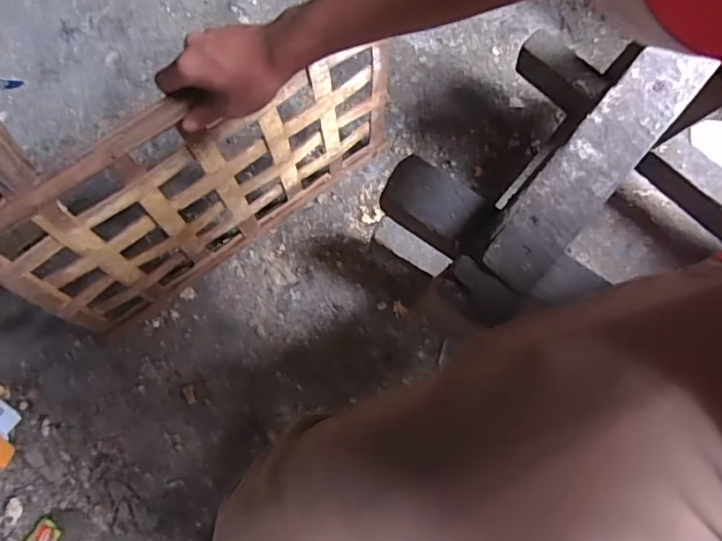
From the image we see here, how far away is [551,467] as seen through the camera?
0.26 meters

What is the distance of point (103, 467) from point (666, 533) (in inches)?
26.65

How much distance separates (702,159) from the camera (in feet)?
2.27

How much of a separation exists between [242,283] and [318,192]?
6.98 inches

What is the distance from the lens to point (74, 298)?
0.64 metres

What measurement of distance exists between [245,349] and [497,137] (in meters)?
0.51

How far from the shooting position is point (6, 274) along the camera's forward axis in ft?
1.81

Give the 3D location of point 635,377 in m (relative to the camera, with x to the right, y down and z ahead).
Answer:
(0.141, 0.055, 0.278)

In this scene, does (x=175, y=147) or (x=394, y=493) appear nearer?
(x=394, y=493)

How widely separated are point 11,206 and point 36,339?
1.155ft

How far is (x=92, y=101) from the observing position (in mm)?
893

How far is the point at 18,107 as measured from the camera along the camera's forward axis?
89.2 centimetres

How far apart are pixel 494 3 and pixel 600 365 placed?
266 mm

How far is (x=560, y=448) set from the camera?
0.26 metres

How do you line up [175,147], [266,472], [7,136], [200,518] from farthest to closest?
[7,136] > [200,518] > [175,147] > [266,472]

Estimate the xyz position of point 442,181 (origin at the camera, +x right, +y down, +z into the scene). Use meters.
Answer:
(0.066, -0.072, 0.440)

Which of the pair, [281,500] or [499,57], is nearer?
[281,500]

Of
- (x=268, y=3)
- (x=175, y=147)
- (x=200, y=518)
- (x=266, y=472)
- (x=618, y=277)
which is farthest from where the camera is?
(x=268, y=3)

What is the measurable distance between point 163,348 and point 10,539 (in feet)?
0.97

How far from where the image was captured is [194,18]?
0.94 metres

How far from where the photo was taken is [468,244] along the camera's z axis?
42.1cm

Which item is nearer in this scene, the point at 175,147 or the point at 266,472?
the point at 266,472

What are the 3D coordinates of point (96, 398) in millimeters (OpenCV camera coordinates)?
(-362, 176, 749)
